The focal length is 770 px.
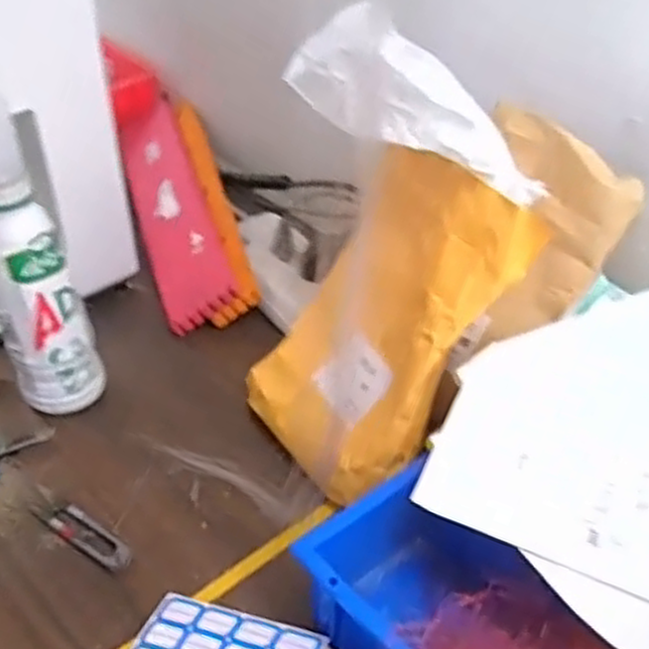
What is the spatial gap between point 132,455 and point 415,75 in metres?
0.341

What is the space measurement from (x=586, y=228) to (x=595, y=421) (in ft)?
0.422

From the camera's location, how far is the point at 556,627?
1.347ft

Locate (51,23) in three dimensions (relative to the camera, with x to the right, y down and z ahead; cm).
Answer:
(-20.2, -21.7, 60.7)

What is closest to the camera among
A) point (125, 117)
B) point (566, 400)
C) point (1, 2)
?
point (566, 400)

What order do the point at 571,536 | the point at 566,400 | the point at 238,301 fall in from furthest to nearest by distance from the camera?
the point at 238,301 > the point at 566,400 > the point at 571,536

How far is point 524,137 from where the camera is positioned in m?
0.548

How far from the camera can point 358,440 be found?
1.746 ft

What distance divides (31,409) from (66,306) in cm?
11.7

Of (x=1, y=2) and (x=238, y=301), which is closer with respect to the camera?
(x=1, y=2)

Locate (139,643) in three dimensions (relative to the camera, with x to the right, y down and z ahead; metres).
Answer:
(-0.118, 0.203, 0.467)

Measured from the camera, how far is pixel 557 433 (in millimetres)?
492

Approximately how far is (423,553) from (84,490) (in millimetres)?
258

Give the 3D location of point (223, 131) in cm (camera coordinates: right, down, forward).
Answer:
(-15.1, -27.9, 120.8)

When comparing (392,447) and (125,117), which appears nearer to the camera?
(392,447)

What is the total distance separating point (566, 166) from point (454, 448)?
0.673 feet

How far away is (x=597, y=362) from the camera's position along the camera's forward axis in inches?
20.95

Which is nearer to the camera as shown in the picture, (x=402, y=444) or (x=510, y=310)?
(x=402, y=444)

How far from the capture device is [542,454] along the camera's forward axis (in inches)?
18.86

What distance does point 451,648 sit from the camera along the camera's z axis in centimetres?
43.2

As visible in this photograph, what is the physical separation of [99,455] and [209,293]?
0.625 ft

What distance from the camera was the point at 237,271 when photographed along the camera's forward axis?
0.735 meters

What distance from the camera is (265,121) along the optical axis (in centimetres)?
119.9
